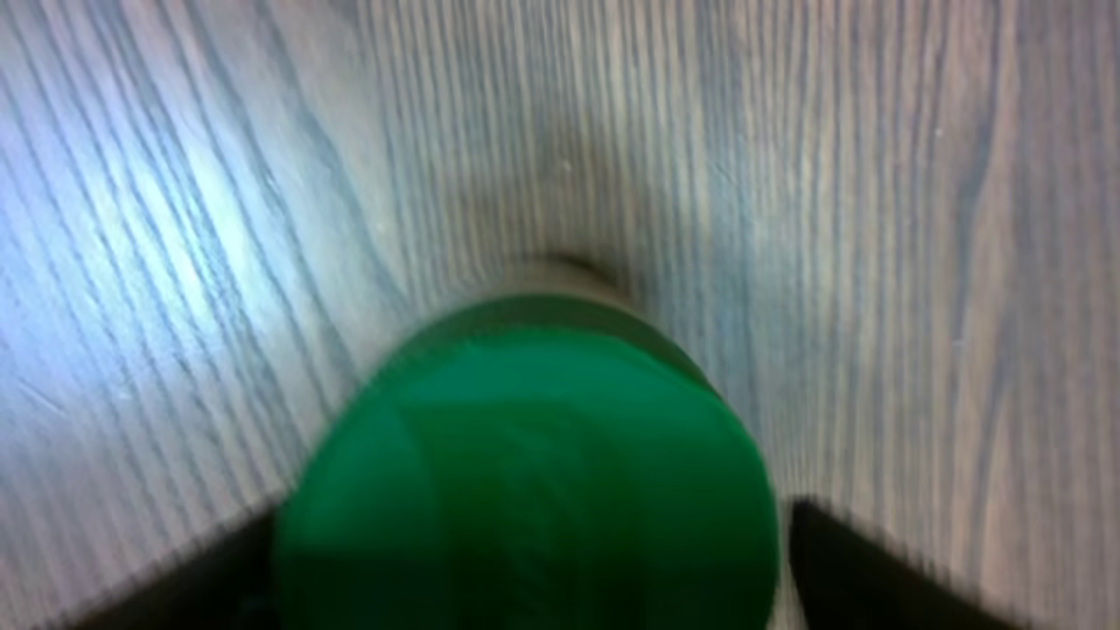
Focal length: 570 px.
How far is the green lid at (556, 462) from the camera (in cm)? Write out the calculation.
Real size: about 5.5 cm
Edges: (312, 462), (762, 462)
Size in pixels = 762 - 312 = 450 px
Depth = focal length * real size / size in pixels = 570 * 5.5 / 450 = 7.0 cm
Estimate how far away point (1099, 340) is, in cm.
15.9
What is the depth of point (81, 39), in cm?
13.9
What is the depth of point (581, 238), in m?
0.151
